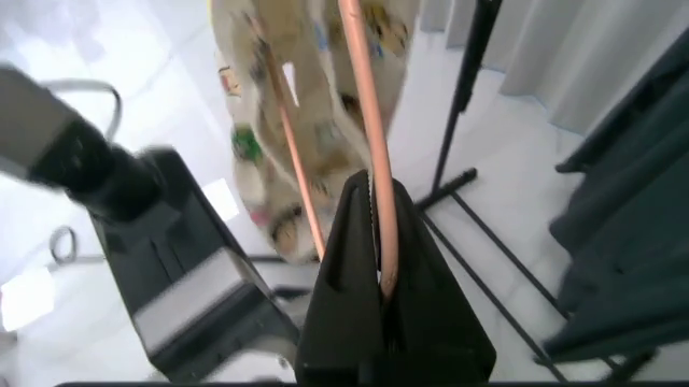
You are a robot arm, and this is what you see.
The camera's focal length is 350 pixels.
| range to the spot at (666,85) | 55.7 cm. |
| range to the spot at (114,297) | 114.7 cm. |
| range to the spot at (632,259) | 52.1 cm. |
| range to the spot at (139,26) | 187.8 cm. |
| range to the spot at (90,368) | 103.7 cm. |
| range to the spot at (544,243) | 114.4 cm. |
